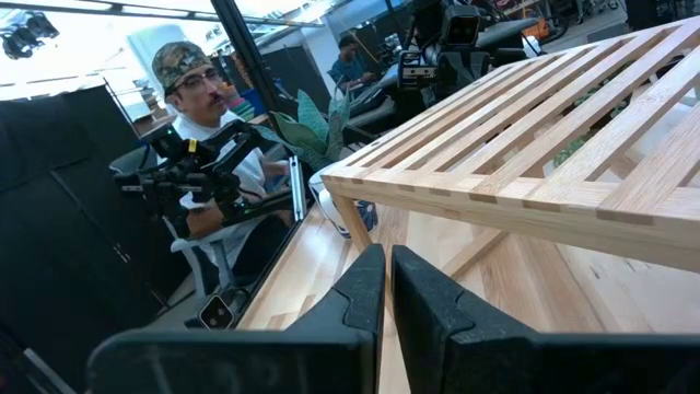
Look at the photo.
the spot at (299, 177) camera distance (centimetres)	84
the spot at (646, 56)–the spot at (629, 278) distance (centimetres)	17
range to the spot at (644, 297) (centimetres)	26
